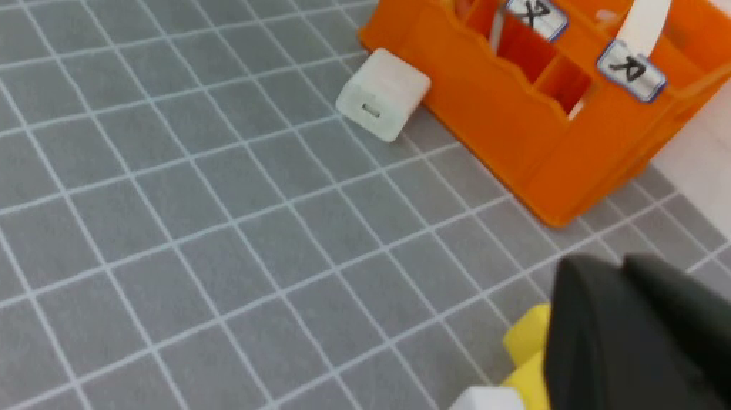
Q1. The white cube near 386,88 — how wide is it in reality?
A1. roughly 4.4 cm

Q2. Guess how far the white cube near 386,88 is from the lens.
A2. roughly 56.5 cm

